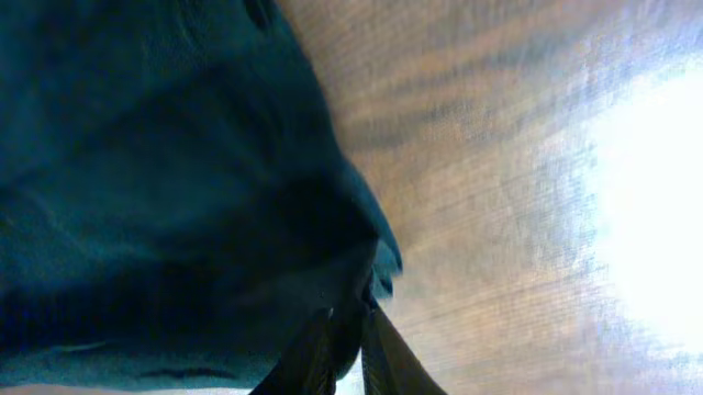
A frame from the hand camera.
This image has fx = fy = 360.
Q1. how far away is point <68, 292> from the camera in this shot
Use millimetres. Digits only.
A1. 194

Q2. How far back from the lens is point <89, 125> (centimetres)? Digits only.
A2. 15.1

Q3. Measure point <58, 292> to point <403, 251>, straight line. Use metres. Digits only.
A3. 0.193

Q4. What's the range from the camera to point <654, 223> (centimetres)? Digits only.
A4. 11.3

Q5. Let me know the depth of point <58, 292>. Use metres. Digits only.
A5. 0.196

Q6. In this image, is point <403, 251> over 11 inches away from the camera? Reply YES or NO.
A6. NO

